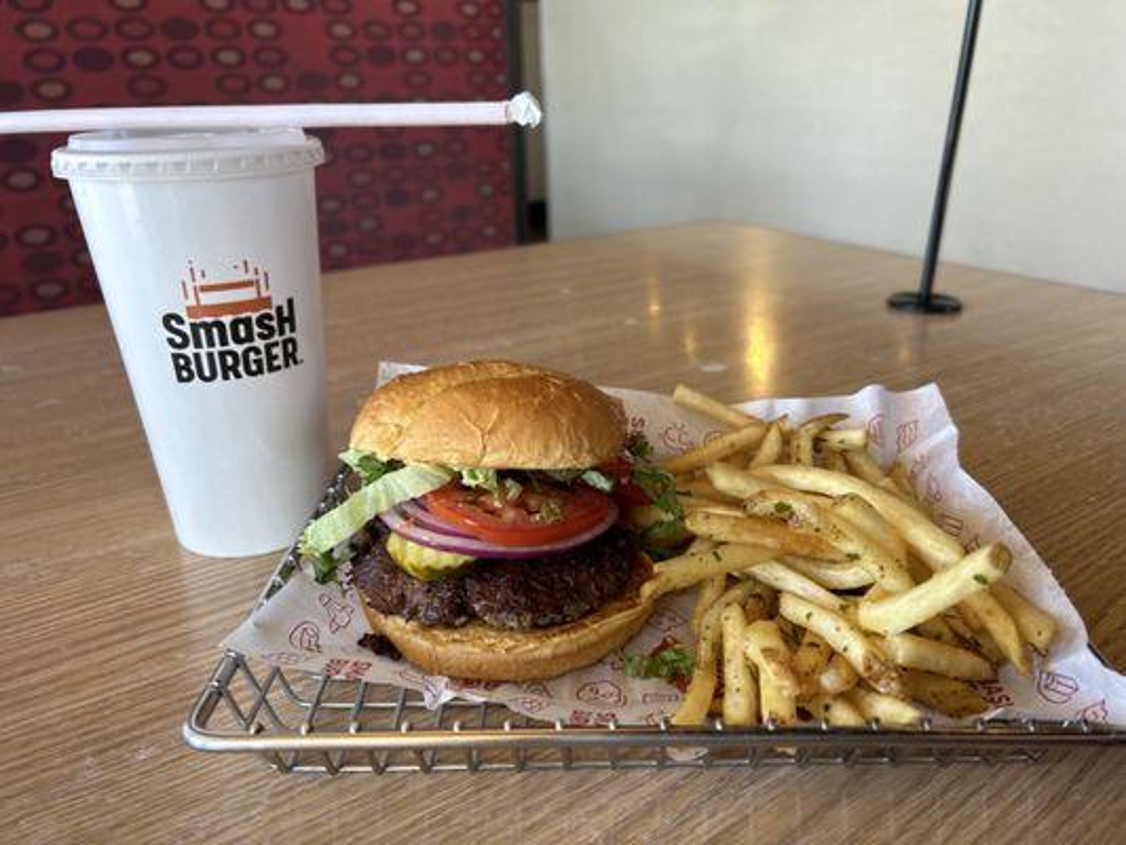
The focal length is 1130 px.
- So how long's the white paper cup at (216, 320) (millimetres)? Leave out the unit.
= 157
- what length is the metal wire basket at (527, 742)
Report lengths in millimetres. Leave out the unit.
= 287
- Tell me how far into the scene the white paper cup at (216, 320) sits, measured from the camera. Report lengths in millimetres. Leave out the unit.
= 417
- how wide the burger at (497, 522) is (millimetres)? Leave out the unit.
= 116
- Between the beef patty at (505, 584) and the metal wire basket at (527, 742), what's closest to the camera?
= metal wire basket
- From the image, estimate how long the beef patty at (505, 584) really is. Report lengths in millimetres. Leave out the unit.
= 103
